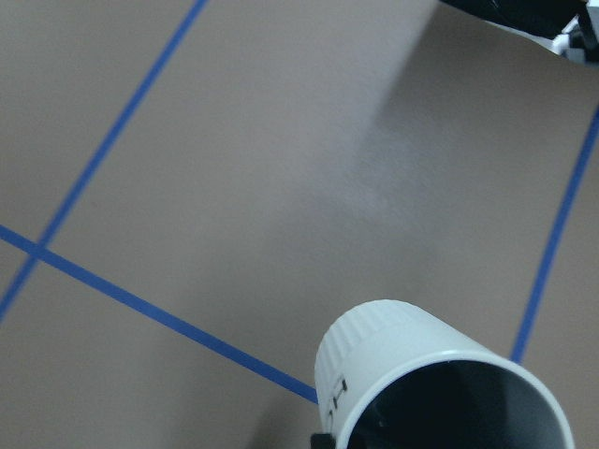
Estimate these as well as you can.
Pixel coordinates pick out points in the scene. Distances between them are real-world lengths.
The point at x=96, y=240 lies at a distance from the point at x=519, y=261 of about 36.4cm.
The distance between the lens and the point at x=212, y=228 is 37.2cm.
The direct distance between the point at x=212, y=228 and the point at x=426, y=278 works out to 18.8cm.
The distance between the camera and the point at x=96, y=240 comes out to 36.4cm.
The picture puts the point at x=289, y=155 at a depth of 39.1cm.
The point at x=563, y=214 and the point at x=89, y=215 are 41.9cm apart.
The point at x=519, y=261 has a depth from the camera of 37.9cm.
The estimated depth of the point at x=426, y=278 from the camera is 37.1cm.
